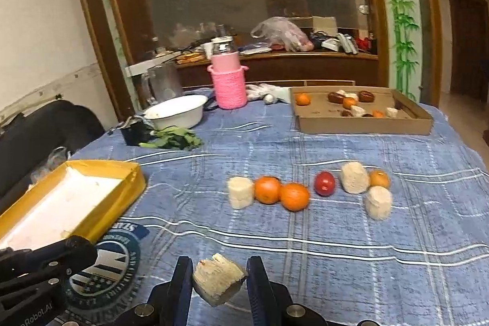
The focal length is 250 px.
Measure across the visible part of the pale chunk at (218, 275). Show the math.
Real size: about 2.3 cm
Endpoints: (199, 295), (233, 261)
Size in pixels = sqrt((233 - 199)^2 + (295 - 261)^2) = 48 px
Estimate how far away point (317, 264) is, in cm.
21.7
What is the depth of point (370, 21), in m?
0.67
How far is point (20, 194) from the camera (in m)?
0.88
